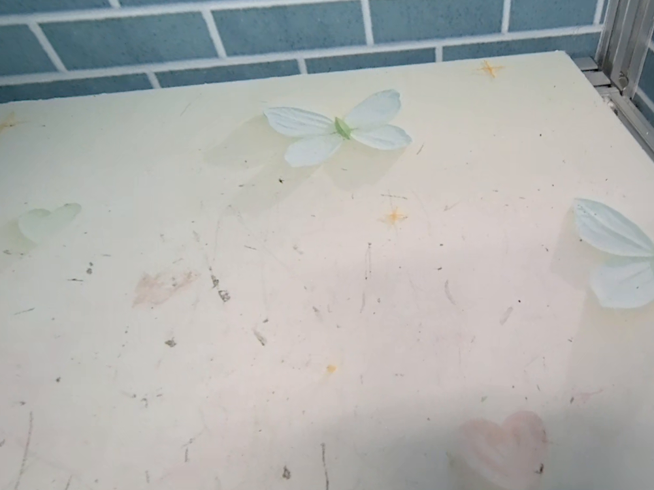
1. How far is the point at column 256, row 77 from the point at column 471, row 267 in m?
0.295
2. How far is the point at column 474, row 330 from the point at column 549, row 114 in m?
0.207
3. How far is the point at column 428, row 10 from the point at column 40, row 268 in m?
0.336
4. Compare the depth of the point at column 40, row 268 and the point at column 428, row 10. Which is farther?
point at column 428, row 10
